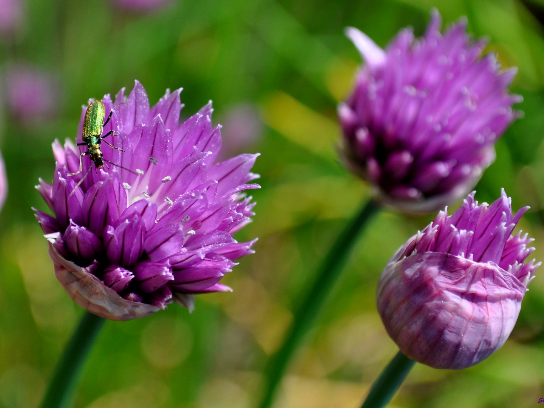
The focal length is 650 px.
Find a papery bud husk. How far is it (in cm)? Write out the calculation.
Pixel: (447, 307)
Edge pixels: (377, 300), (517, 316)
Apparent size = sqrt((517 - 377)^2 + (316 - 300)^2) = 141 px
Real size: about 1.7 cm
Distance from the camera = focal length * real size / apparent size = 650 * 1.7 / 141 = 7.8 cm
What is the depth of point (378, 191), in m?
0.123
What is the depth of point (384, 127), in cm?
12.5
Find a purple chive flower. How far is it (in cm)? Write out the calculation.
Pixel: (146, 210)
Edge pixels: (90, 311), (207, 104)
Apparent size = sqrt((207 - 90)^2 + (311 - 104)^2) = 238 px
Real size: about 3.0 cm
Distance from the camera = focal length * real size / apparent size = 650 * 3.0 / 238 = 8.2 cm
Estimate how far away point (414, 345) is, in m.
0.082
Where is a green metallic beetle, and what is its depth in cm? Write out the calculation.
Pixel: (94, 136)
Edge pixels: (77, 186), (98, 101)
Apparent size = sqrt((98 - 77)^2 + (186 - 101)^2) = 88 px
Real size: about 1.3 cm
Distance from the camera = focal length * real size / apparent size = 650 * 1.3 / 88 = 9.6 cm
